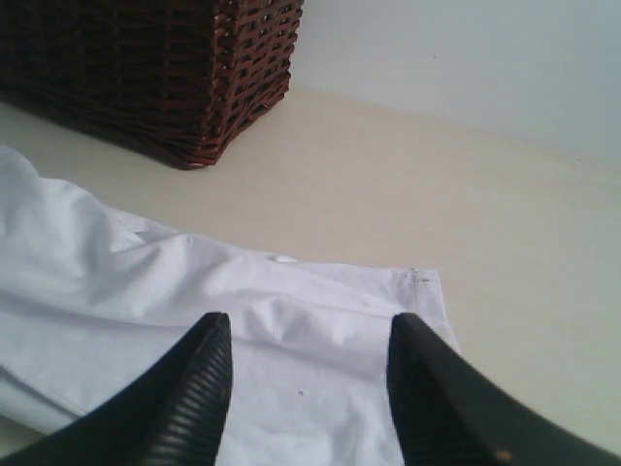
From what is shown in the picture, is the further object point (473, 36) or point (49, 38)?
point (473, 36)

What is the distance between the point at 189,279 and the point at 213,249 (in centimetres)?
3.5

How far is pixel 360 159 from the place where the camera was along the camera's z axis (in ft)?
1.732

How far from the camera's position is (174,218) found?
1.273 ft

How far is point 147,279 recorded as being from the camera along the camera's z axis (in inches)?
13.01

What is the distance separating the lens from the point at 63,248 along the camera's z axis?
32.9 centimetres

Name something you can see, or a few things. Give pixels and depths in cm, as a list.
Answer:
- shirt [147, 292]: 32.3 cm

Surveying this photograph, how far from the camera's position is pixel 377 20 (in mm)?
588

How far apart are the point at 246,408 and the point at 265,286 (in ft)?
0.313

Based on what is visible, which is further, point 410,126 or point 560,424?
point 410,126

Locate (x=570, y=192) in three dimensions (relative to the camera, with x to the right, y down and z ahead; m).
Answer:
(0.307, -0.025, 0.567)

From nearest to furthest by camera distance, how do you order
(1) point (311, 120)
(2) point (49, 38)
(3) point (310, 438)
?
1. (3) point (310, 438)
2. (2) point (49, 38)
3. (1) point (311, 120)

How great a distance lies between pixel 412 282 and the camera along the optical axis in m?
0.386

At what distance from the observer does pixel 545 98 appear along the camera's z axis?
2.002 ft

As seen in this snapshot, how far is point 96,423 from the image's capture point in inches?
2.78

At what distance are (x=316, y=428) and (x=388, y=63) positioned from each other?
0.477m

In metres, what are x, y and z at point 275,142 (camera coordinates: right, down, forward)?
(-0.037, -0.078, 0.519)

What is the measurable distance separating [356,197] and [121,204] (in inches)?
8.42
